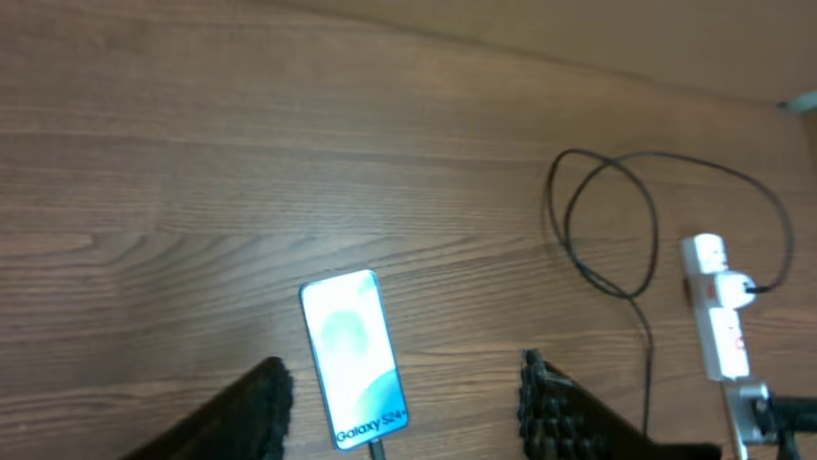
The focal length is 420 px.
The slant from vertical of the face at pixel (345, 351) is 89 degrees.
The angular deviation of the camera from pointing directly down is 24 degrees.
